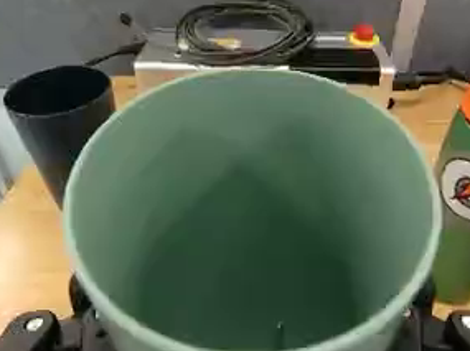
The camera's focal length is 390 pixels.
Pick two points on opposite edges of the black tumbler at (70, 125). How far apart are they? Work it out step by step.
Actual span ≈ 8.2 cm
Endpoints: (26, 149), (113, 102)
Span in the image = √((113 - 26)² + (149 - 102)²) = 99 px
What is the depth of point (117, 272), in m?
0.109
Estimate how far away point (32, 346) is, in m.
0.110
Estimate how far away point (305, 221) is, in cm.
14.3
